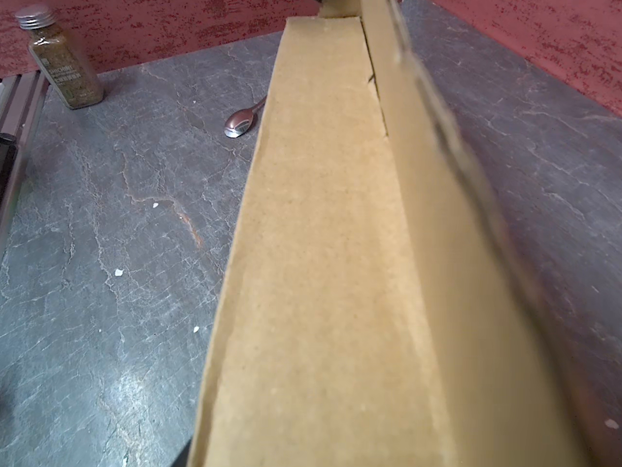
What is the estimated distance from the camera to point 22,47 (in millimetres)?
539

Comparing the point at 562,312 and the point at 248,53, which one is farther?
the point at 248,53

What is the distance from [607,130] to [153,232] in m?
0.530

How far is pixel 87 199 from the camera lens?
1.229 feet

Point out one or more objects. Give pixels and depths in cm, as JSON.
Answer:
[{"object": "spoon", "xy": [240, 123], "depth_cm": 43.1}, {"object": "box", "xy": [336, 265], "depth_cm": 8.7}, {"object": "spice jar", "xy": [63, 61], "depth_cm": 43.6}]

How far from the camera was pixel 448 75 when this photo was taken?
1.553ft

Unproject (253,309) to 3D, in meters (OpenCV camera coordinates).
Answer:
(-0.014, 0.017, 0.079)

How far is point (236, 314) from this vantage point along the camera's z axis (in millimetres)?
78

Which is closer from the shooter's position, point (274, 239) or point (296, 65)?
point (274, 239)

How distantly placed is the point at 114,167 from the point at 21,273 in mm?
143

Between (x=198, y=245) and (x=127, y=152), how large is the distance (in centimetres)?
18.8

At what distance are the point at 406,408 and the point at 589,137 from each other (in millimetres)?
459

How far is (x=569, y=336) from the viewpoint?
250mm

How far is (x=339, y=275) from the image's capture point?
8.5cm

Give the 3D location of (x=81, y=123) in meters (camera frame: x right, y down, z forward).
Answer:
(-0.326, -0.146, 0.464)

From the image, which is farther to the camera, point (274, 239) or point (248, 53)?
point (248, 53)

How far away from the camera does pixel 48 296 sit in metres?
0.305

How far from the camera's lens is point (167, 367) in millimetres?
260
